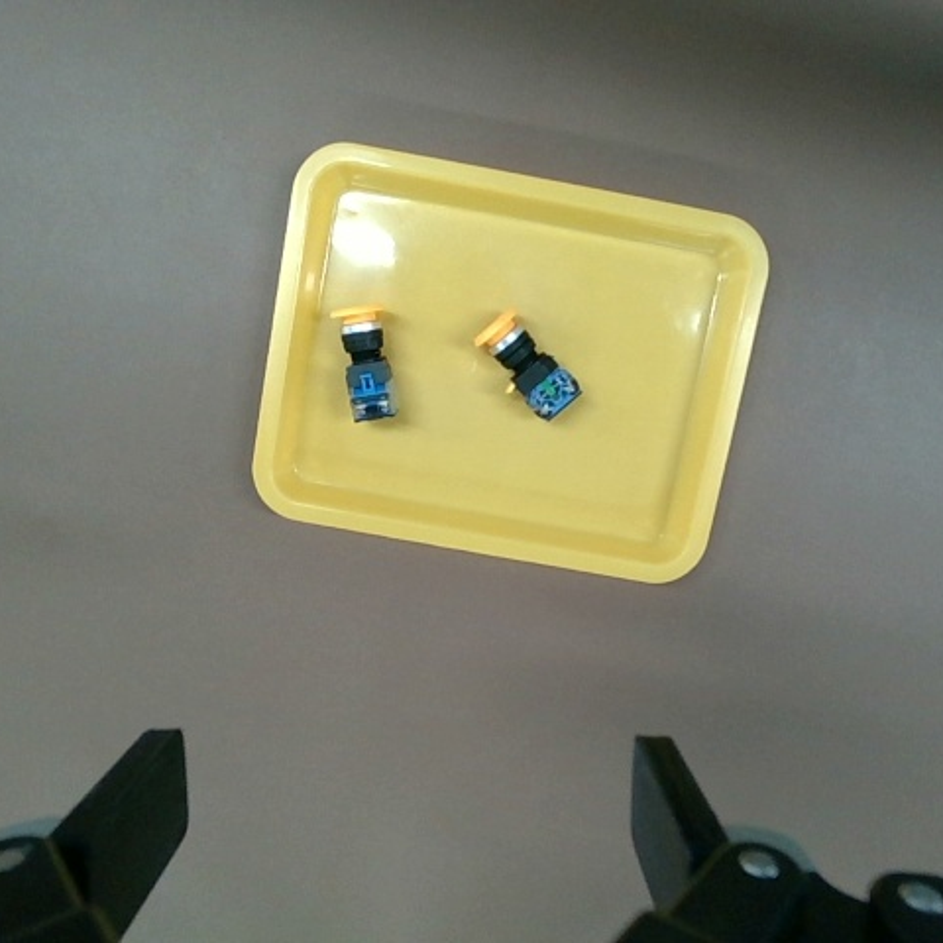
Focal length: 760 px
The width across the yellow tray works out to 13 inches.
